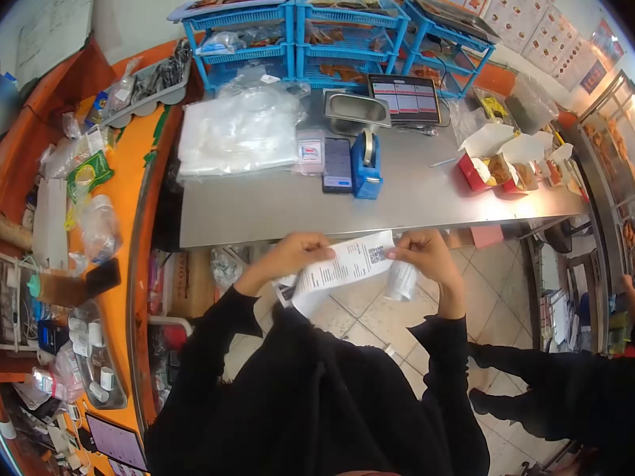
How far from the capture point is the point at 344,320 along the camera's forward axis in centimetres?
128.7

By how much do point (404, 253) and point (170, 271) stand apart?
1.044 m

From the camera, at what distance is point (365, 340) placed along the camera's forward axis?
1.255 meters

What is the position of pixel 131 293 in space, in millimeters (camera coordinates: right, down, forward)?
(-479, 144, 486)

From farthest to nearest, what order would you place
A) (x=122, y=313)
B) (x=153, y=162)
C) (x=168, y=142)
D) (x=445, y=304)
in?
(x=168, y=142), (x=153, y=162), (x=122, y=313), (x=445, y=304)

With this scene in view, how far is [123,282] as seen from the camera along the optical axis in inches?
19.22

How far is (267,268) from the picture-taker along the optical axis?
1.043ft

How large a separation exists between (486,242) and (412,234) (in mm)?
1370

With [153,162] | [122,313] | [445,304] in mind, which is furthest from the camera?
[153,162]

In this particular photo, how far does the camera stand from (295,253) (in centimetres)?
32.2

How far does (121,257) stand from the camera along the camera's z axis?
0.505m

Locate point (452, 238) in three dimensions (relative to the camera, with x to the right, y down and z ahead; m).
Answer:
(1.628, 0.008, 2.635)

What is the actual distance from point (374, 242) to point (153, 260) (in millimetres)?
959

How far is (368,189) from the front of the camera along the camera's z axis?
21.88 inches

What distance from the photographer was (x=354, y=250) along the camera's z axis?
0.326 metres

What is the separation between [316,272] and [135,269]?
1.700ft

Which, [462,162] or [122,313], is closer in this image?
[122,313]

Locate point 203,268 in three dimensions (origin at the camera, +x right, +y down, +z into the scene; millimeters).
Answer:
(-524, 138, 1031)

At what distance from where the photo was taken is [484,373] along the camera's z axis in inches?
45.57

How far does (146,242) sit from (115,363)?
363mm

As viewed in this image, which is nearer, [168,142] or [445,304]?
[445,304]

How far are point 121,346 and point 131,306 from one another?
0.378 feet

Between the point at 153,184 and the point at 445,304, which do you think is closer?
the point at 445,304
